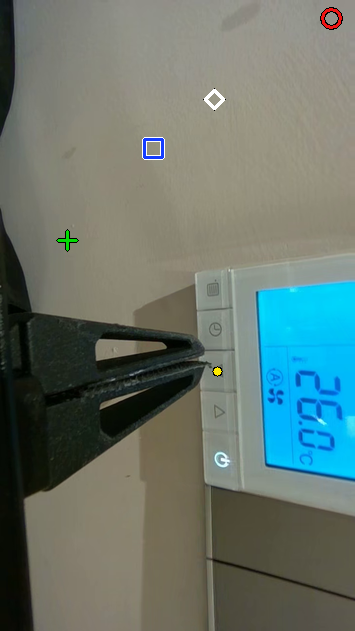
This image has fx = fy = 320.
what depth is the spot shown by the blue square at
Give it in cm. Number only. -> 15.4
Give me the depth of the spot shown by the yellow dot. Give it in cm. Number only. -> 11.9
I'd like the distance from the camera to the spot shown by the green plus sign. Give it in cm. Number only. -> 18.4
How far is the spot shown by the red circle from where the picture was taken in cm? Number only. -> 11.5
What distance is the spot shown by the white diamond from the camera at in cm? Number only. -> 13.7
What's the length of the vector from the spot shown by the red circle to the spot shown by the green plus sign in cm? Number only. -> 15.2
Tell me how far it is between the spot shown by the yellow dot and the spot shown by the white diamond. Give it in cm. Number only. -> 11.7
